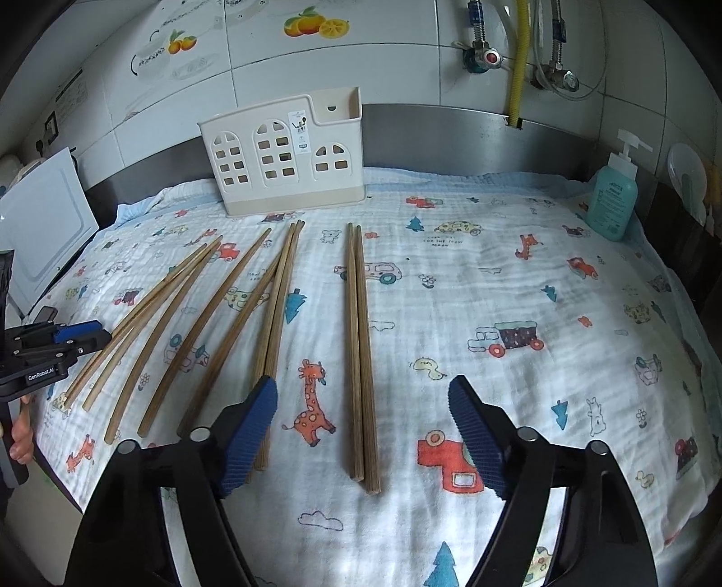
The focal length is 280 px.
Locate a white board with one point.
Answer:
(40,230)

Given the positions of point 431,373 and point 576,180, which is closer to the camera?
point 431,373

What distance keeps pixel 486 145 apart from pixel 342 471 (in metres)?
0.46

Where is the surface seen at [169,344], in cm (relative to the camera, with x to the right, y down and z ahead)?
(-15.4, 3.0, 18.6)

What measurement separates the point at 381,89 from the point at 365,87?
24 millimetres

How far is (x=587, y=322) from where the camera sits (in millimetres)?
168

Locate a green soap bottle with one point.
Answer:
(613, 198)

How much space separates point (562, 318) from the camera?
0.575ft

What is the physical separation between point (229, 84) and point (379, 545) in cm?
57.7

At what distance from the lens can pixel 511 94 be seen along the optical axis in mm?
291

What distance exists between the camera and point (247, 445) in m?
0.08

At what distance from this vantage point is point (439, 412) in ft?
0.46

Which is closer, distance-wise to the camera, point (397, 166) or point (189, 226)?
point (189, 226)

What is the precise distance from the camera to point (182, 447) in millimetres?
60

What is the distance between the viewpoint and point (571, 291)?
195mm

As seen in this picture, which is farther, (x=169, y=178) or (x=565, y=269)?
(x=169, y=178)

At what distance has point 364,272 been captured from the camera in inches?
8.99

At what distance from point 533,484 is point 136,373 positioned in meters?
0.25

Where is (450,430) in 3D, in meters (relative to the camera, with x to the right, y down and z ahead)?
(0.048, 0.066, 0.132)
